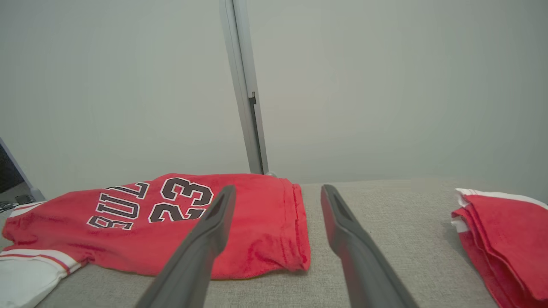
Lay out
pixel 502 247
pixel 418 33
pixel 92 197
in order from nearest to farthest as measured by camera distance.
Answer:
pixel 502 247 < pixel 92 197 < pixel 418 33

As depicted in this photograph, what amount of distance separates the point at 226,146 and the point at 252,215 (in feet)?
1.424

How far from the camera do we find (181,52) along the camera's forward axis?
1.890ft

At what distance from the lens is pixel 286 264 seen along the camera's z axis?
198mm

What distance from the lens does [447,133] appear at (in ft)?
1.889

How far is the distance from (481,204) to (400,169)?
0.476 meters

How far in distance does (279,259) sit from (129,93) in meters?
0.707

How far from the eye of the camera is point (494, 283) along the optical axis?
6.62 inches

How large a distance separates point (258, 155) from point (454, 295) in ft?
1.907

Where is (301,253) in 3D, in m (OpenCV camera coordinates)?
(0.028, 0.081, 0.207)

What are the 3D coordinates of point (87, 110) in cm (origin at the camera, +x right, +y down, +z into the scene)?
(-62.0, -20.0, 68.2)

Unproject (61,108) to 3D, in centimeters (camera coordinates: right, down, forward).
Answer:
(-72.4, -21.3, 68.9)

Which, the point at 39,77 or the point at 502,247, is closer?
the point at 502,247

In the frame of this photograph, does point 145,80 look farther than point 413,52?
Yes

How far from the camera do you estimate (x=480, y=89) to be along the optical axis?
0.518 m

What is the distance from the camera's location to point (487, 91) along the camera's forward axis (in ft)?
1.700

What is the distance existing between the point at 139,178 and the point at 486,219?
90.5 cm

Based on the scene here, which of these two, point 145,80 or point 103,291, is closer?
point 103,291

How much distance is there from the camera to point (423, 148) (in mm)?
601

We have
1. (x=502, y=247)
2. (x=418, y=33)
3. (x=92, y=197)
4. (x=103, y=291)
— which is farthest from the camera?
(x=418, y=33)

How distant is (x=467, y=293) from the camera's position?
0.559 feet

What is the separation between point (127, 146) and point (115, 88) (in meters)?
0.193

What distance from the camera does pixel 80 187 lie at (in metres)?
0.826
